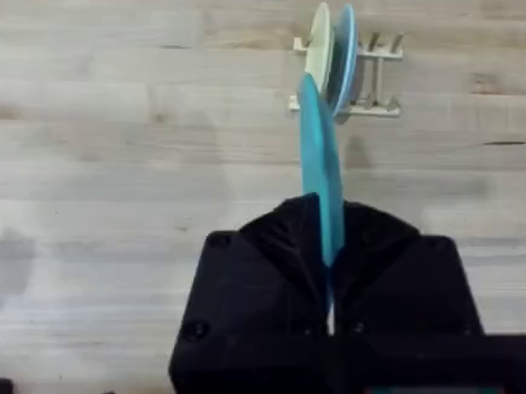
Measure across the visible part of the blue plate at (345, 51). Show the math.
True size ≈ 10.2 cm
Opposite edges: (336, 114), (350, 6)
Size in the image = √((350 - 336)² + (114 - 6)²) = 109 px
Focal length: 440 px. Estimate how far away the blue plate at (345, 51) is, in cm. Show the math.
Depth = focal length · true size / size in the image = 440 · 10.2 / 109 = 41.2 cm
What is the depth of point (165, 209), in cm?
50.5
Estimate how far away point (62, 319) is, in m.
0.493
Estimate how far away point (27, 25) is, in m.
0.512
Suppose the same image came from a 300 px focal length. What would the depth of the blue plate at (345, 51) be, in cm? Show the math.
Depth = focal length · true size / size in the image = 300 · 10.2 / 109 = 28.1 cm
